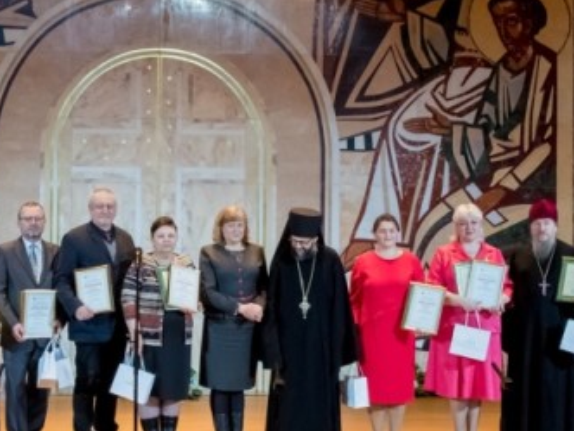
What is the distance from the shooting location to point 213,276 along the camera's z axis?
33.6 feet

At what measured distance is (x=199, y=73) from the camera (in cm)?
1388

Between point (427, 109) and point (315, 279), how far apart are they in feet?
13.0

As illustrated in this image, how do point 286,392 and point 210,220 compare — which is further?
point 210,220

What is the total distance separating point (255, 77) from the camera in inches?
546

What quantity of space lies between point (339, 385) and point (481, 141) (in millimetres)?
3981

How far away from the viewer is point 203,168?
1390cm

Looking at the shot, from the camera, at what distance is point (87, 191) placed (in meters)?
13.9

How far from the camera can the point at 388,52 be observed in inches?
545

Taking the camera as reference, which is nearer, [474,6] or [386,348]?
[386,348]

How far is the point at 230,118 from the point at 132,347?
4080 mm

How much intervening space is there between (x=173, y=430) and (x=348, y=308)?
1278mm

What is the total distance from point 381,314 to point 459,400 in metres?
0.71

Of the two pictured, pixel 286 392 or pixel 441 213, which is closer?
pixel 286 392

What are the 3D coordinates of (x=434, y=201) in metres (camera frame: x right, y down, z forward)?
(1.20, -0.11, 13.88)

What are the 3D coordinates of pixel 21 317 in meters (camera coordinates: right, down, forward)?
(-1.57, 0.60, 10.11)

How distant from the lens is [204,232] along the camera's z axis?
45.8 feet

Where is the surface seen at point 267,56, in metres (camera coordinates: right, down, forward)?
(-0.16, -1.29, 13.87)

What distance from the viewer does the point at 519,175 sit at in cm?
1388

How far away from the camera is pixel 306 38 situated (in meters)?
13.9

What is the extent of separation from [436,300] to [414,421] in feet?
8.57
